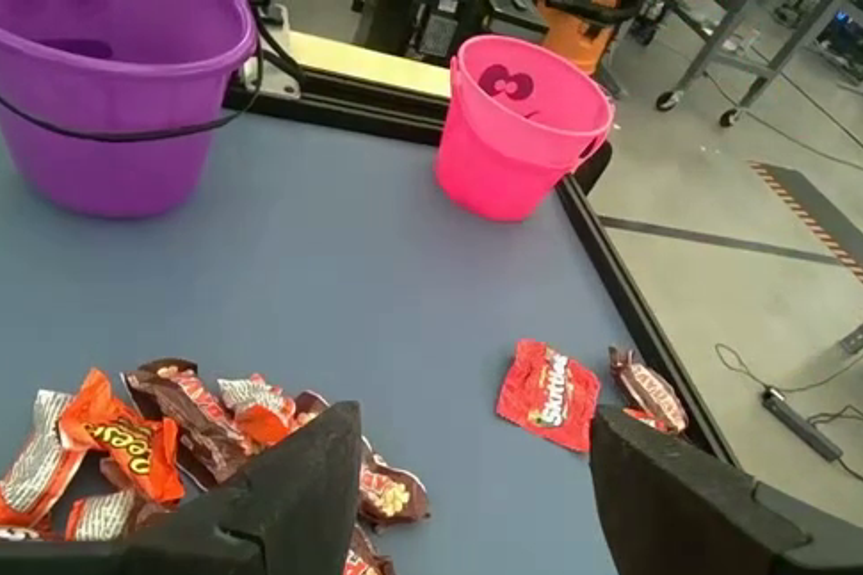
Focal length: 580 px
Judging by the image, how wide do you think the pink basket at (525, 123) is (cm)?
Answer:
12.2 cm
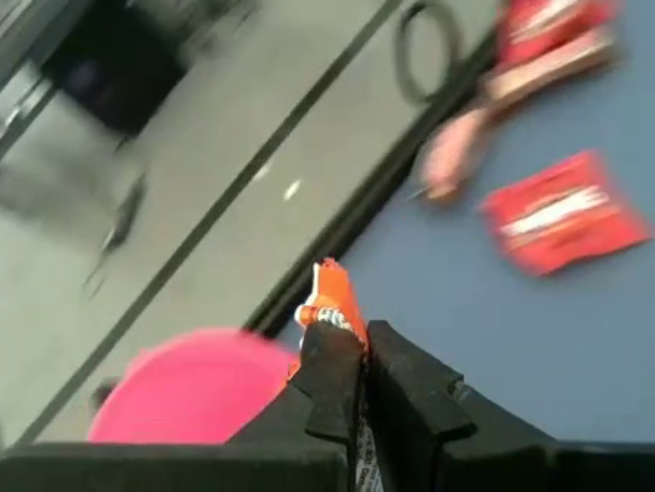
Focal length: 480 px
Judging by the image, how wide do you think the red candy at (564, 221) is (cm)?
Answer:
8.1 cm
